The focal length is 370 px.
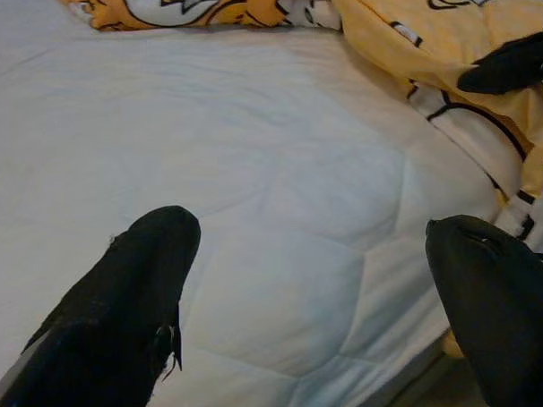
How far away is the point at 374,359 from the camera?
30.7cm

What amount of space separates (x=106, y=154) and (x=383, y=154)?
0.958 ft

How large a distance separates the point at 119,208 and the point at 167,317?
290 mm

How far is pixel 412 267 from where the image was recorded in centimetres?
31.0

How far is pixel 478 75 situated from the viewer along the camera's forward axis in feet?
0.978

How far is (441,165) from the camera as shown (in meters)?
0.336

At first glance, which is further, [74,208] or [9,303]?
[74,208]

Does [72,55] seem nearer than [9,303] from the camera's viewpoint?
No

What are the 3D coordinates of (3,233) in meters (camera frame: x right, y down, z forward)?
(-0.247, 0.028, 0.342)

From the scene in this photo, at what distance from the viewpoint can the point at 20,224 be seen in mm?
348

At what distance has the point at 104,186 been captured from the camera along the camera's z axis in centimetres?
36.8

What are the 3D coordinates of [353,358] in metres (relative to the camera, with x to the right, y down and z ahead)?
(0.066, 0.125, 0.296)

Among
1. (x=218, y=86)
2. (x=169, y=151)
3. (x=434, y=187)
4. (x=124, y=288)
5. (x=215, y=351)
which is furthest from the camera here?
(x=218, y=86)

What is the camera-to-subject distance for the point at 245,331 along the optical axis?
0.271 metres

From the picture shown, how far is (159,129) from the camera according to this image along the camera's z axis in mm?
419

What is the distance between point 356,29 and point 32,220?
387 millimetres

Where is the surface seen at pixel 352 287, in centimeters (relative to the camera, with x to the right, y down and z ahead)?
(6.5, 6.8, 29.3)

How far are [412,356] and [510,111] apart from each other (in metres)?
0.224

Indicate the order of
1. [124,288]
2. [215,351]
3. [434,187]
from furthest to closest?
[434,187]
[215,351]
[124,288]

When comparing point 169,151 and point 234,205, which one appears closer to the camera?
point 234,205

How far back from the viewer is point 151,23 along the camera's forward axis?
0.585 meters

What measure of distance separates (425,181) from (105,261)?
0.311 metres

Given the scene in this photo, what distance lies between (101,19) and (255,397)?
2.103 feet
